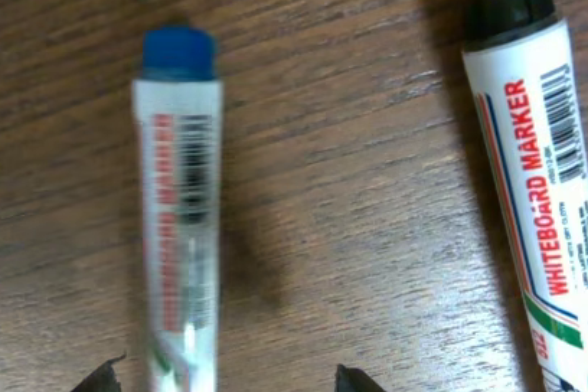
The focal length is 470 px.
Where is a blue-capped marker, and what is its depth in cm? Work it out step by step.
Location: (177, 250)
Opposite edges: (144, 252), (218, 252)
Size in pixels = 218 − 144 = 74 px
True size ≈ 1.5 cm
Distance from the camera = focal length × true size / size in pixels = 470 × 1.5 / 74 = 9.5 cm
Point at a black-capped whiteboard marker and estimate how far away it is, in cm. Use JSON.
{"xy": [546, 208], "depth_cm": 8.7}
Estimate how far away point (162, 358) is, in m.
0.100
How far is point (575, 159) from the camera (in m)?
0.084
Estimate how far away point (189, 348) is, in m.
0.098
